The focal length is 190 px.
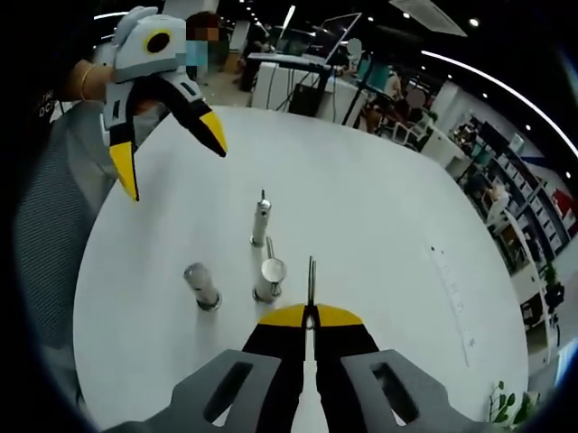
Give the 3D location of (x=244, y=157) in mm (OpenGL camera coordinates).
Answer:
(-101, 112, -317)

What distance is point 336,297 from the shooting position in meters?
0.20

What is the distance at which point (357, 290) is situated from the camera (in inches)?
8.51

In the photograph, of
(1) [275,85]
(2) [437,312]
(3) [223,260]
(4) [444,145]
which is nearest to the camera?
(3) [223,260]

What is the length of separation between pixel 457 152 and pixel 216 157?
149.31 inches

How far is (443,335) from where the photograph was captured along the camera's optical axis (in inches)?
7.71

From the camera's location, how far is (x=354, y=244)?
0.26 m

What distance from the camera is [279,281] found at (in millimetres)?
133

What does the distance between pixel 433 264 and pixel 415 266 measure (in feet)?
0.18

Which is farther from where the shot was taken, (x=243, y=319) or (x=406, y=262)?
(x=406, y=262)

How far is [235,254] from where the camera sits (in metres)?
0.20

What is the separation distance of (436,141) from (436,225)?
3219mm

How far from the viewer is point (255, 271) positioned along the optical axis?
0.20 metres

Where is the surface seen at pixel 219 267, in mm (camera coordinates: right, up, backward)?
(-87, -51, -187)

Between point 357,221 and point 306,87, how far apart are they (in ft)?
6.06

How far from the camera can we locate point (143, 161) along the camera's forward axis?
24.2 centimetres

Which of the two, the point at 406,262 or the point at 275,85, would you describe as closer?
the point at 406,262
